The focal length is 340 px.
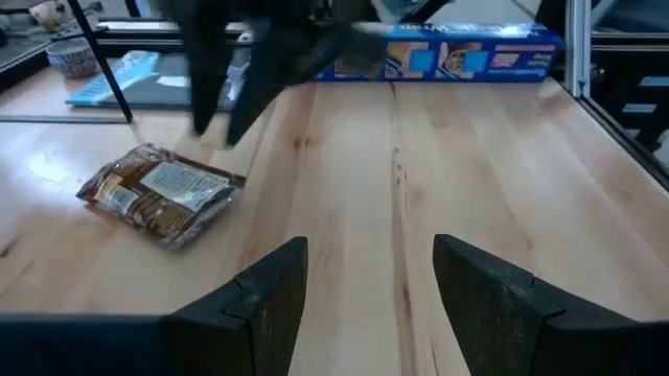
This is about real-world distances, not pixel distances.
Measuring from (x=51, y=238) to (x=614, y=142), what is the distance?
1.692 feet

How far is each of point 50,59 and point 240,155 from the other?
0.36 meters

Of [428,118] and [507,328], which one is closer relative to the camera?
[507,328]

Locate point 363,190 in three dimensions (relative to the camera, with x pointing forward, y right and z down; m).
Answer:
(0.292, 0.023, 0.000)

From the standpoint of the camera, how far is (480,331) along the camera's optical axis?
77 mm

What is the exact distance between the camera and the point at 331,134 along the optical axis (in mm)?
357

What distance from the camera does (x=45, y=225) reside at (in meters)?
0.26

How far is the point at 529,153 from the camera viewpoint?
13.03 inches

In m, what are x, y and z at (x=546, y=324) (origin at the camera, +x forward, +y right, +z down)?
(0.056, 0.035, 0.022)

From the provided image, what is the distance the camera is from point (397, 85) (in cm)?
44.3

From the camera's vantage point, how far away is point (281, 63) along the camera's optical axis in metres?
0.21

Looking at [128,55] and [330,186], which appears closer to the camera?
[330,186]

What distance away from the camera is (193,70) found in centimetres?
21.2

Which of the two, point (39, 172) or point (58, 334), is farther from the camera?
point (39, 172)

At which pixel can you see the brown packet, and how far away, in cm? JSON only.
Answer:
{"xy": [157, 193], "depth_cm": 26.6}

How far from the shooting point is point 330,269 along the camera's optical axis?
0.23 metres

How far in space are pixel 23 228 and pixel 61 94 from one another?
0.26 meters

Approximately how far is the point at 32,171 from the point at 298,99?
0.902 feet
